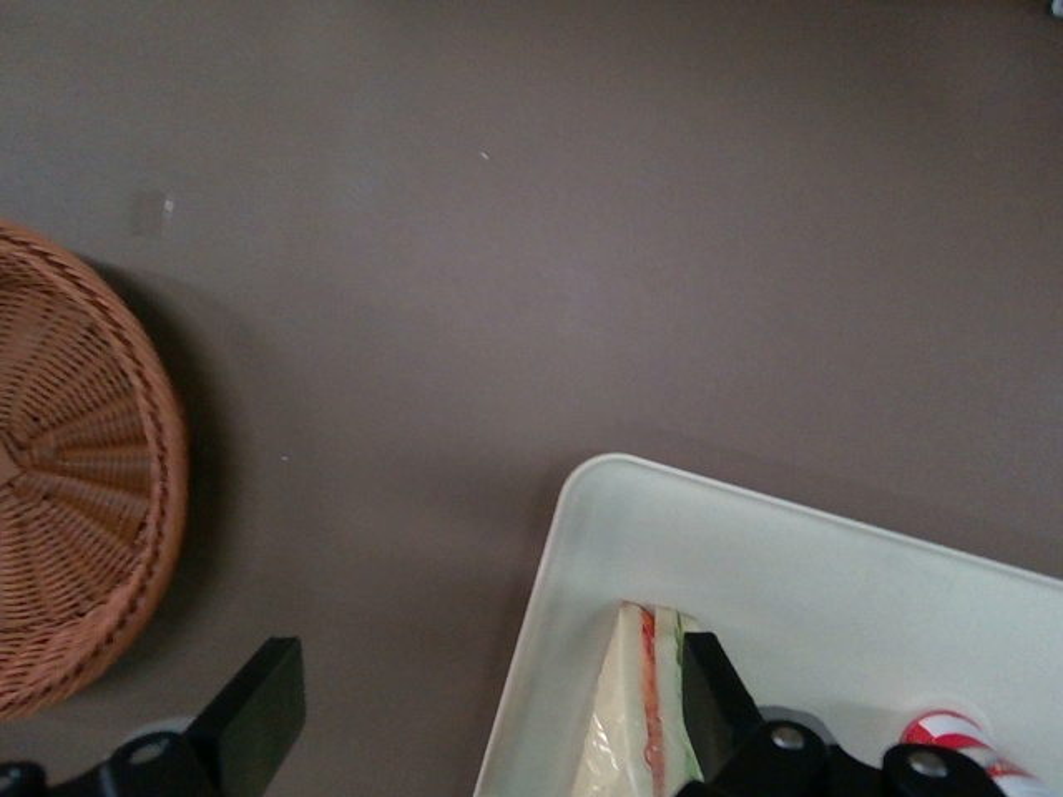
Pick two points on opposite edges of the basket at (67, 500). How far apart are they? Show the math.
Real span ≈ 22.4 cm
Opposite edges: (94, 273), (94, 679)
Span in the image = 679 - 273 = 406 px
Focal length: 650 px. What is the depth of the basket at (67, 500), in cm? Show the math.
Distance from the camera = focal length · real span / span in the image = 650 · 22.4 / 406 = 35.9 cm
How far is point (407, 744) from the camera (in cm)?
40.0
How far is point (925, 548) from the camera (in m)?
0.362
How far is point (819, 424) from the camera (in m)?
0.370
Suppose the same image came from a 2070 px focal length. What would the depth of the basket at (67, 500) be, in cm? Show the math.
Distance from the camera = focal length · real span / span in the image = 2070 · 22.4 / 406 = 114.2 cm
